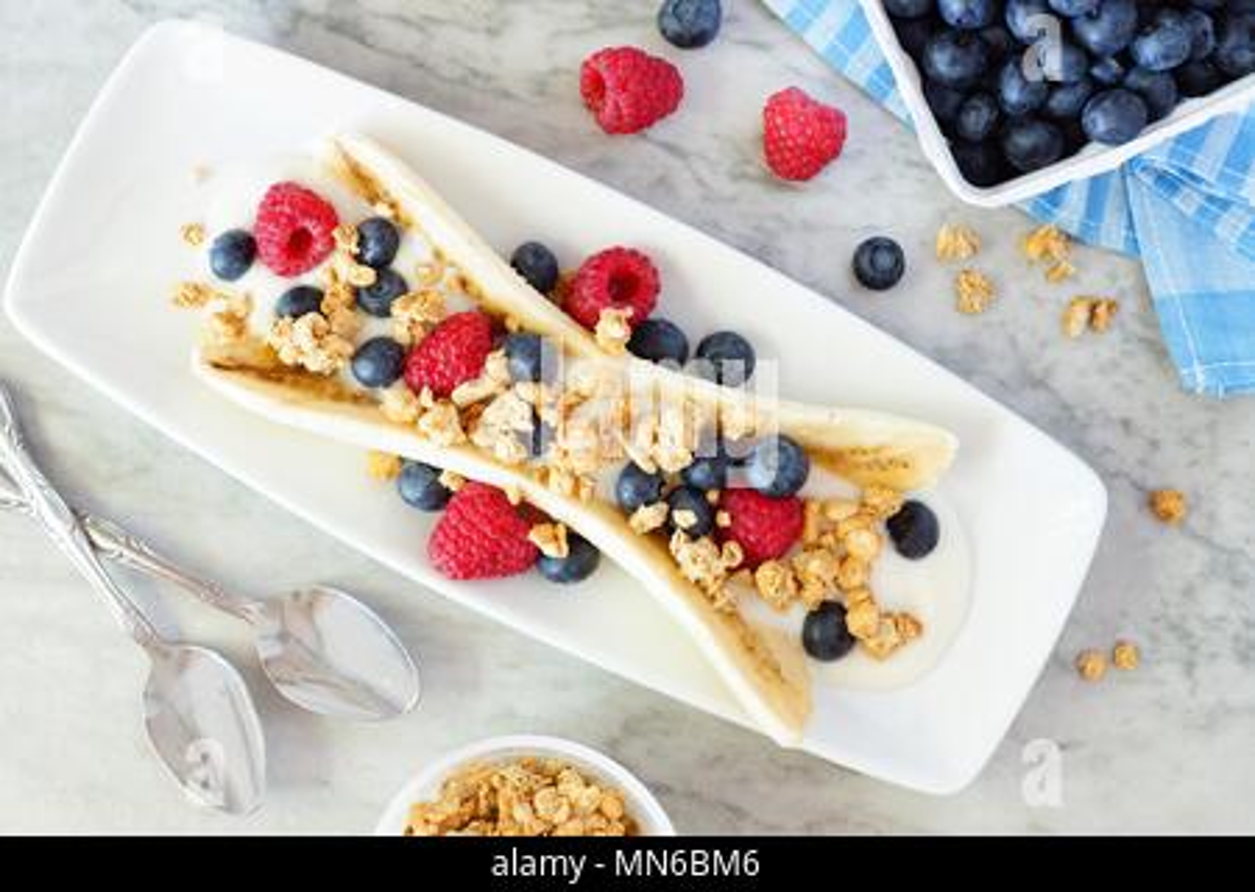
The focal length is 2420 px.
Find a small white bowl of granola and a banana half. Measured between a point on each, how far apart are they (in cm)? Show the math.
Small white bowl of granola: pixel (525, 795), depth ≈ 62.8 cm
Banana half: pixel (595, 519), depth ≈ 63.3 cm
Gap across the image ≈ 7.4 cm
Depth gap = 63.3 − 62.8 = 0.5 cm
Straight-line distance = √(gap across the image² + depth gap²) = √(7.4² + 0.5²) = 7.4 cm
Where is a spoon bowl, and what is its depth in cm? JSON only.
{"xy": [333, 656], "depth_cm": 66.2}
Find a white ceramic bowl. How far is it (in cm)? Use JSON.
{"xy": [520, 751], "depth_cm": 63.4}
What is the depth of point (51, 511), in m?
0.666
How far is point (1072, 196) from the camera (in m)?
0.676
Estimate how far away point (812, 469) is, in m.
0.653
